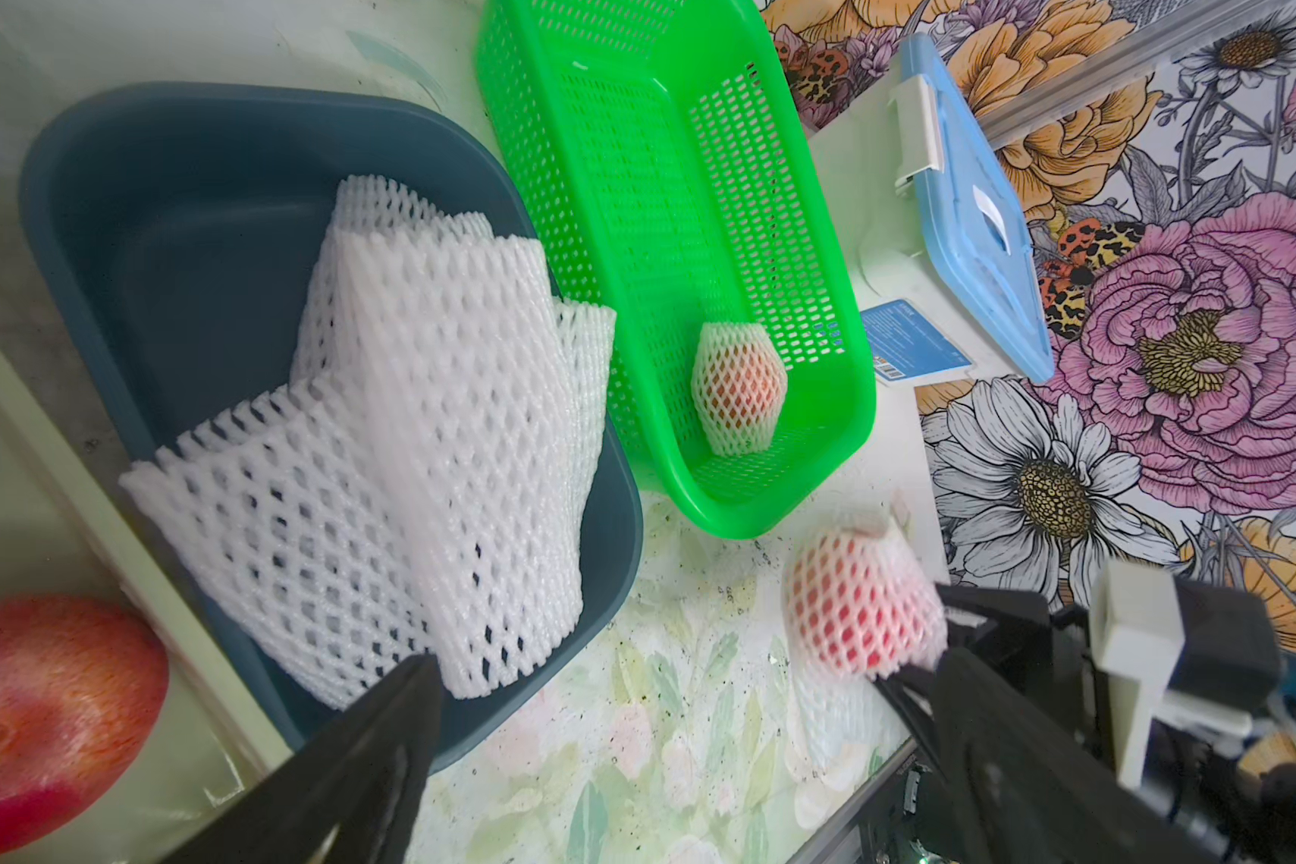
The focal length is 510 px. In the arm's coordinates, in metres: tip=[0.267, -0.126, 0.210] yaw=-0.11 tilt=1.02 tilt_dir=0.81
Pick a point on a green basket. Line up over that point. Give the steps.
Green basket: pixel (641, 108)
Where the gripper would land: (468, 627)
Error right in the image: about 0.148 m
Error up in the image: about 0.366 m
Image right, in the arm's axes = (cos(yaw), sin(yaw)) = (cos(-0.11), sin(-0.11)) = (0.994, -0.110)
Image up, in the arm's axes = (-sin(yaw), cos(yaw)) = (0.110, 0.994)
Move = error right * image right + error up * image up = 0.148 * (0.994, -0.110) + 0.366 * (0.110, 0.994) = (0.187, 0.348) m
Goal = tip + move = (0.267, -0.126) + (0.187, 0.348) = (0.454, 0.222) m
Length of the move = sqrt(0.187^2 + 0.348^2) = 0.395 m
Lined up before the move (within 0.02 m)? 0.395 >= 0.02, so no
